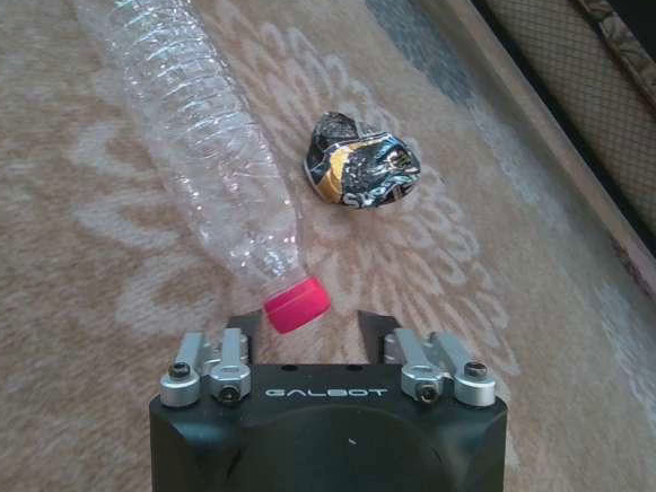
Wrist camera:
**Could you tell me whether the crumpled wrapper would fit into a gap 0.2 m wide?**
Yep.

**I want to know how far the cap is from the camera. I need it in m.**
0.202 m.

**How far apart, point to point, are the bottle and the crumpled wrapper in m?**
0.172 m.

